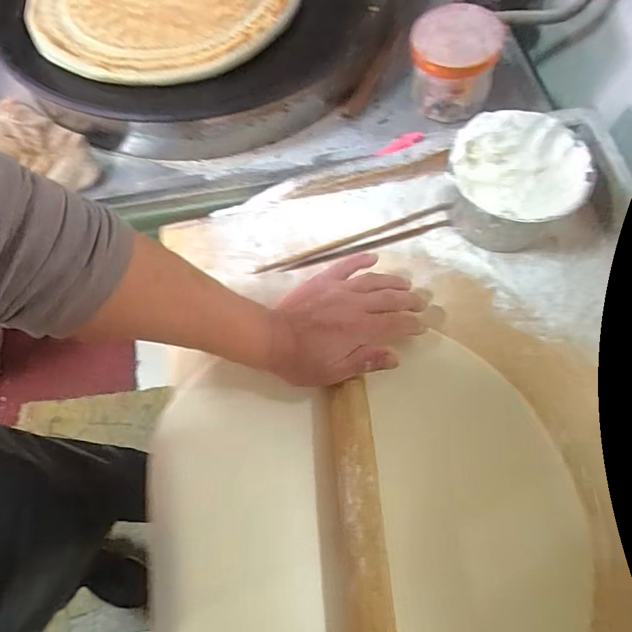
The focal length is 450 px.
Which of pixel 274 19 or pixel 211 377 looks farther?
pixel 274 19

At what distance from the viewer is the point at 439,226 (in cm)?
49.3

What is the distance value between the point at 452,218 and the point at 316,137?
0.203 meters

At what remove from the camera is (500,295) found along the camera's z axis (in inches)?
18.38

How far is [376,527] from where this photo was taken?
36.0 cm

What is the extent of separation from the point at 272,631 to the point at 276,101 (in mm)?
516

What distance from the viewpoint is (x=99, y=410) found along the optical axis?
1231 millimetres

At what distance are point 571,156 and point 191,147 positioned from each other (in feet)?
1.389

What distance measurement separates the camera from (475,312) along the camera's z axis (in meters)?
0.462

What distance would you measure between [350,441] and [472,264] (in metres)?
0.236

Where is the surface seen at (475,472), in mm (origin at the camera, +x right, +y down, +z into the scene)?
(147, 145, 412)

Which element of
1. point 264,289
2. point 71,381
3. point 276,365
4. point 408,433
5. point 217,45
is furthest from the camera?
point 71,381

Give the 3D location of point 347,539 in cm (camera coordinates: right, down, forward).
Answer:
(2.5, 17.8, 35.5)

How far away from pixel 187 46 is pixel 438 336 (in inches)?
19.24

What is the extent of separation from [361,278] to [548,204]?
19.5 cm

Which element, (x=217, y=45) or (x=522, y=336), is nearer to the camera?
(x=522, y=336)

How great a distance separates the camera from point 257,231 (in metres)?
0.506

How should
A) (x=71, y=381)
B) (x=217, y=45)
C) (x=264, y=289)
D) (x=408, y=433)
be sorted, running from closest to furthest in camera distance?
1. (x=408, y=433)
2. (x=264, y=289)
3. (x=217, y=45)
4. (x=71, y=381)

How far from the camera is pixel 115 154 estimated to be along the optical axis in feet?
1.854

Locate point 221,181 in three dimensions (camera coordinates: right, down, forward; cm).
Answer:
(-11.5, -16.3, 54.1)

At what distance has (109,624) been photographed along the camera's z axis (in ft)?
3.460

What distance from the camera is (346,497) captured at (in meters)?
0.366

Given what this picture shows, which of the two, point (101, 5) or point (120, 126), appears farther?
point (101, 5)
